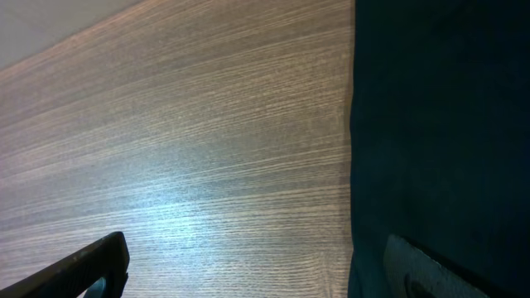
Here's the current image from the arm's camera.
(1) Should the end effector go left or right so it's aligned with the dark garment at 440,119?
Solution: Right.
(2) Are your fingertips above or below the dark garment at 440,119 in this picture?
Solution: Below.
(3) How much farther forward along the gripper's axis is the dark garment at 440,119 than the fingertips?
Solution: ~8.8 cm.
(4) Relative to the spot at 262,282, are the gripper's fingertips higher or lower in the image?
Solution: Higher.
